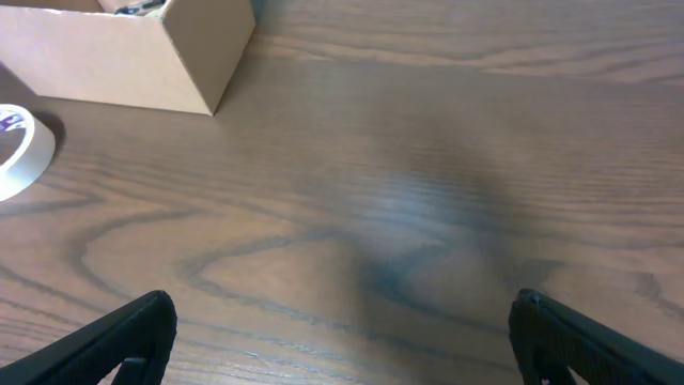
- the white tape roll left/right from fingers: 26 cm left
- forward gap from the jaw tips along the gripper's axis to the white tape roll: 20 cm
